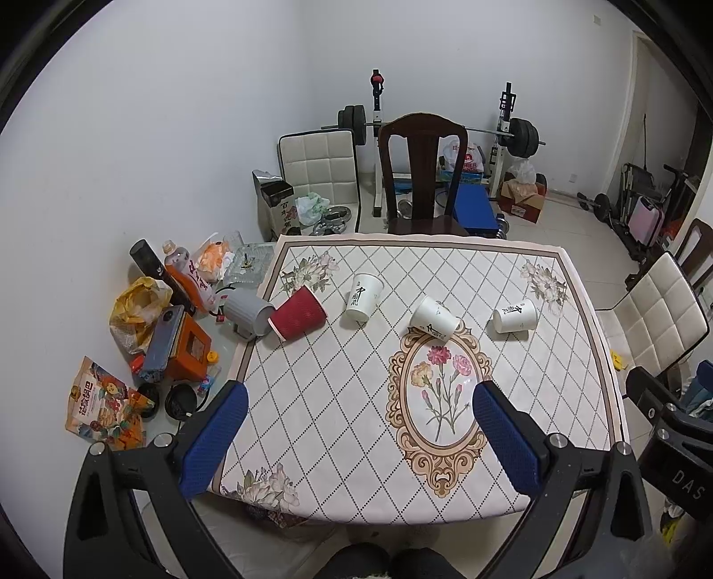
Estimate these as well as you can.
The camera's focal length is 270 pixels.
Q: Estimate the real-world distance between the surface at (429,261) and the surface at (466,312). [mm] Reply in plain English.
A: The estimated distance from the surface at (466,312) to the surface at (429,261) is 179 millimeters.
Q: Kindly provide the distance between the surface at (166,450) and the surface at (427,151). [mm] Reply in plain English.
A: The surface at (427,151) lies at a distance from the surface at (166,450) of about 1336 millimeters.
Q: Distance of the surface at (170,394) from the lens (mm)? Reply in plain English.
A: Measured from the camera, the surface at (170,394) is 500 millimeters away.
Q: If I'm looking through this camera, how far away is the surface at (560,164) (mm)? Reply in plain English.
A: The surface at (560,164) has a depth from the camera of 1904 millimeters.
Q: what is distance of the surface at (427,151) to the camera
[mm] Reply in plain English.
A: The surface at (427,151) sits 1103 millimeters from the camera.
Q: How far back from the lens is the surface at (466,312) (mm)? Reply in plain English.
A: The z-distance from the camera to the surface at (466,312) is 593 millimeters.
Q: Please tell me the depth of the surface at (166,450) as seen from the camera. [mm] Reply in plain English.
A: Along the camera's viewing axis, the surface at (166,450) is 64 millimeters out.
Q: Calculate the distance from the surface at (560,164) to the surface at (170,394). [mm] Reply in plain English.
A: Measured point to point, the surface at (560,164) and the surface at (170,394) are 3247 millimeters apart.
